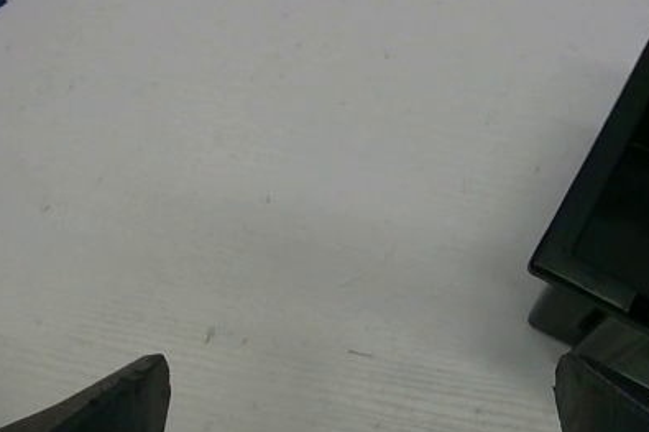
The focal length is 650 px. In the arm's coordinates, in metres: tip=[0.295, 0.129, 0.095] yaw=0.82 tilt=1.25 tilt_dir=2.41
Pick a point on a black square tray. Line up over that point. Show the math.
Black square tray: pixel (603, 171)
Where the gripper would land: (383, 425)
Gap right in the picture ~ 0.071 m
Gap up in the picture ~ 0.066 m
Picture right, in the arm's axes = (cos(yaw), sin(yaw)) = (cos(0.82), sin(0.82)) = (0.682, 0.731)
Picture up, in the arm's axes = (-sin(yaw), cos(yaw)) = (-0.731, 0.682)
Move = gap right * picture right + gap up * picture up = 0.071 * (0.682, 0.731) + 0.066 * (-0.731, 0.682) = (0.000, 0.097) m
New position = tip + move = (0.295, 0.129) + (0.000, 0.097) = (0.295, 0.226) m
Distance to move = sqrt(0.000**2 + 0.097**2) = 0.097 m
Lined up to begin with (within 0.02 m)? 0.097 >= 0.02, so no
